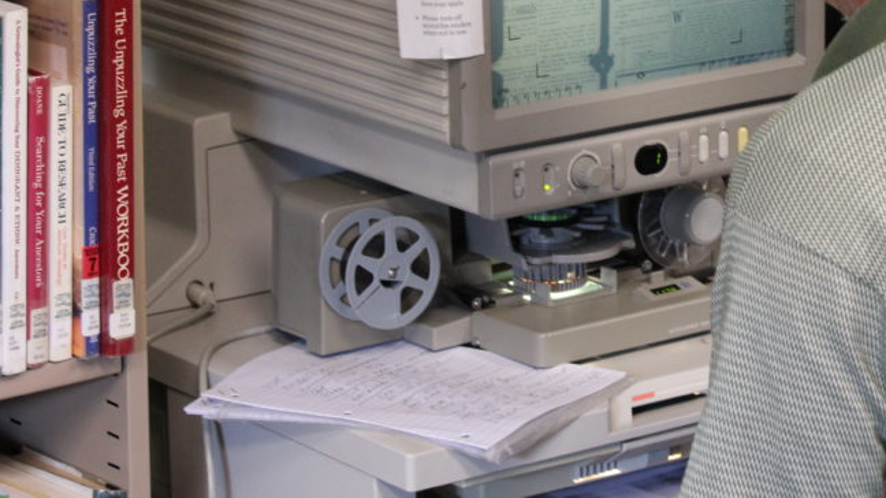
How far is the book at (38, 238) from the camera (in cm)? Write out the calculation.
Endpoints: (38, 73), (36, 367)
Real span ~ 20.7 cm
Apparent span = sqrt((38 - 36)**2 + (367 - 73)**2) = 294 px
Focal length ~ 4220 px
Depth = focal length * real span / apparent span = 4220 * 20.7 / 294 = 297.1 cm
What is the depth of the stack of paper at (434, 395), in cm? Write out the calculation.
Endpoints: (188, 412), (625, 376)
Real span ~ 31.8 cm
Apparent span = sqrt((625 - 188)**2 + (412 - 376)**2) = 438 px
Depth = focal length * real span / apparent span = 4220 * 31.8 / 438 = 306.4 cm
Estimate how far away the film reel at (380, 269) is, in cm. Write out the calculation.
Endpoints: (318, 265), (442, 265)
Real span ~ 9.1 cm
Apparent span = 442 - 318 = 124 px
Depth = focal length * real span / apparent span = 4220 * 9.1 / 124 = 309.7 cm
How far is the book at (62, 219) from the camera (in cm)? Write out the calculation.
Endpoints: (62, 80), (60, 362)
Real span ~ 19.9 cm
Apparent span = sqrt((62 - 60)**2 + (362 - 80)**2) = 282 px
Depth = focal length * real span / apparent span = 4220 * 19.9 / 282 = 297.8 cm
